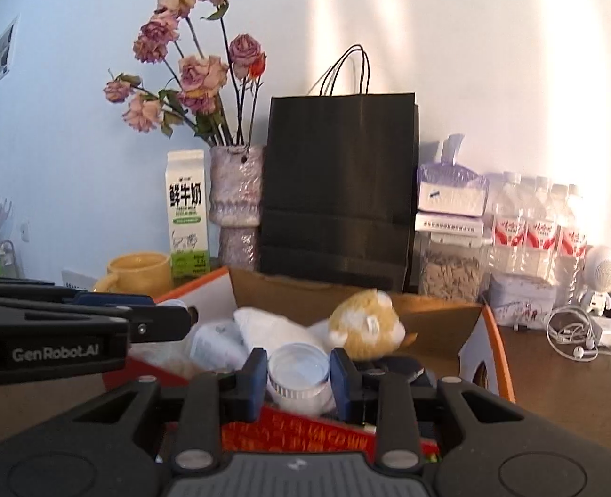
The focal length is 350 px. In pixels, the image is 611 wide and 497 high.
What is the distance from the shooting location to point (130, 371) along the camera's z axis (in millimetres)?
237

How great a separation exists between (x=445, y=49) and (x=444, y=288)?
0.43m

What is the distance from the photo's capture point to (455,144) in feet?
1.50

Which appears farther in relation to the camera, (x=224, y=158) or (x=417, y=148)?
(x=224, y=158)

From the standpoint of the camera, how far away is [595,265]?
1.463 feet

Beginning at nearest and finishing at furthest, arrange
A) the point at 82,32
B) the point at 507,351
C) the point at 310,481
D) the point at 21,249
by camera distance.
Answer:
the point at 310,481, the point at 507,351, the point at 82,32, the point at 21,249

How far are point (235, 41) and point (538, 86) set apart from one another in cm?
52.7

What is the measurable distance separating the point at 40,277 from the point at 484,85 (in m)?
1.74

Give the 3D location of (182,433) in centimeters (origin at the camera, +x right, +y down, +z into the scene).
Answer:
(-2.5, 3.7, 6.1)

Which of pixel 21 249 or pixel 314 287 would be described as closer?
pixel 314 287

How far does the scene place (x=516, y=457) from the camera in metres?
0.05

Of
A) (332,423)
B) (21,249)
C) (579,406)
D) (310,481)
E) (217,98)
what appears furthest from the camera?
(21,249)

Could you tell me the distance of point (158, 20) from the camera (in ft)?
1.43

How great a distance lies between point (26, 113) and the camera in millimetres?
1112

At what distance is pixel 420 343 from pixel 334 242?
23.9 cm

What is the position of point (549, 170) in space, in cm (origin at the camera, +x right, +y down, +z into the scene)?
(43.3, -14.7, 50.2)

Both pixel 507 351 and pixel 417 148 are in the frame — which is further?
pixel 417 148

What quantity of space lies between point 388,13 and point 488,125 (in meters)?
0.28

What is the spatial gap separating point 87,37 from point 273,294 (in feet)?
3.83

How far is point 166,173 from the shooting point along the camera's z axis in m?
0.58

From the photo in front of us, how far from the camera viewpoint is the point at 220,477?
0.157ft

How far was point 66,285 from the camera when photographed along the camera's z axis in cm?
115.2

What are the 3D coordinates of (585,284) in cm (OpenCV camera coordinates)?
(50.0, 5.3, 47.3)
